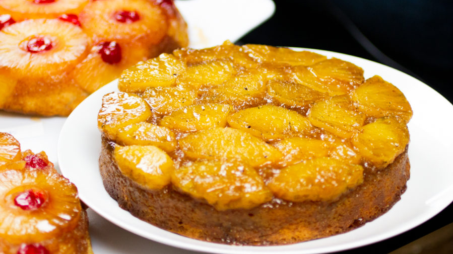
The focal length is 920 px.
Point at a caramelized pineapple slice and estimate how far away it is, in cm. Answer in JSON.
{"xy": [229, 147], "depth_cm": 61.0}
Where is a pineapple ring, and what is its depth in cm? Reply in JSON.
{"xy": [120, 30], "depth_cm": 84.1}
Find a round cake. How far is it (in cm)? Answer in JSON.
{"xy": [253, 145], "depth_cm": 61.4}
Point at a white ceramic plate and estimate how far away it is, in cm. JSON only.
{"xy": [414, 207], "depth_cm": 61.8}
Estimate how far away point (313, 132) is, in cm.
64.5
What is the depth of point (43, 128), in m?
0.788
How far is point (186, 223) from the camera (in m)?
0.599
